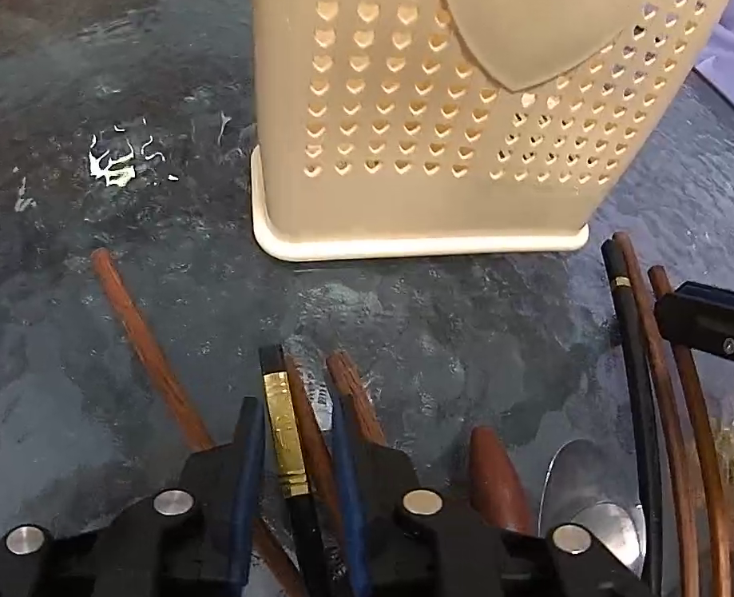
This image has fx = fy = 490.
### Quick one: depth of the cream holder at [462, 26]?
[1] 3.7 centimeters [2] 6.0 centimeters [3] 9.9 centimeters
3

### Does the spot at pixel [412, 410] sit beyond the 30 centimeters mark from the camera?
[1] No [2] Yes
1

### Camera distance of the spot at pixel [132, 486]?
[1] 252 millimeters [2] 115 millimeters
2

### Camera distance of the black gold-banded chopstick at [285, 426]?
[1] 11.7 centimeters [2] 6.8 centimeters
1

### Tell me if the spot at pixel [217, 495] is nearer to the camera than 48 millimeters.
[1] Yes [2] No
2

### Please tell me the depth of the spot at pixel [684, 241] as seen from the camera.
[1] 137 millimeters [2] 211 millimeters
2

